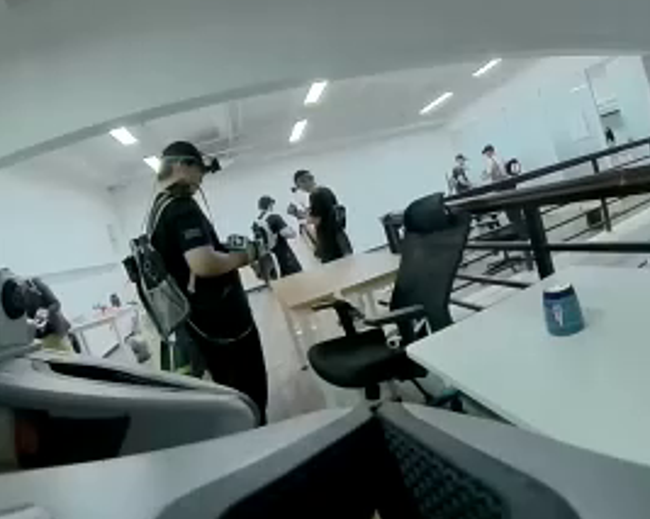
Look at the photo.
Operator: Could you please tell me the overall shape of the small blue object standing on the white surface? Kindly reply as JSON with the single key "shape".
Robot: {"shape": "roughly cylindrical"}
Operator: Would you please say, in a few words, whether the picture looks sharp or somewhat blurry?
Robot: Somewhat blurry
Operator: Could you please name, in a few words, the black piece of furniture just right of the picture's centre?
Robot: An office chair
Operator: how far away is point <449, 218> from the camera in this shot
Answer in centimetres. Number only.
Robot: 158
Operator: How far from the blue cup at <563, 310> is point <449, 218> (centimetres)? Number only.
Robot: 102
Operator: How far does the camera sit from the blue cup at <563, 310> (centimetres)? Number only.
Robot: 61
